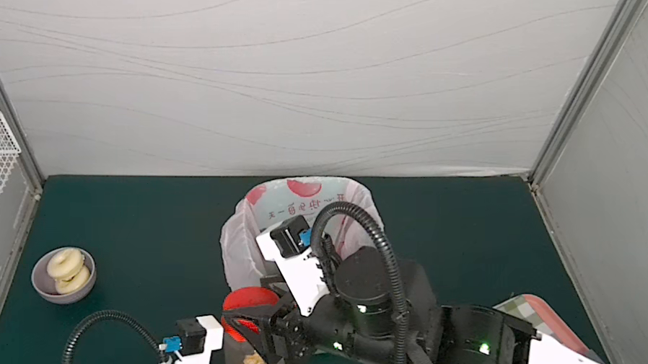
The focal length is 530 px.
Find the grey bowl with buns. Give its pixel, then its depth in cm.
(64, 275), 98.3 cm
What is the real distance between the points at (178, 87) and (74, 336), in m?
0.699
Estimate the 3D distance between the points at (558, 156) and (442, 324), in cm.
91.7
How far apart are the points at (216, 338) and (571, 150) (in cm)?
97.8
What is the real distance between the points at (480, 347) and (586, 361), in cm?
9.4
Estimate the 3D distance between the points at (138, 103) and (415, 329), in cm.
87.2
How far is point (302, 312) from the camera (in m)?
0.516
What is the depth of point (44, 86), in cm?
106.9
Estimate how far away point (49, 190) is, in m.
1.228
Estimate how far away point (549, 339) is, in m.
0.450
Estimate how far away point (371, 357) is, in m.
0.453
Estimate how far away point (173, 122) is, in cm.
114.6
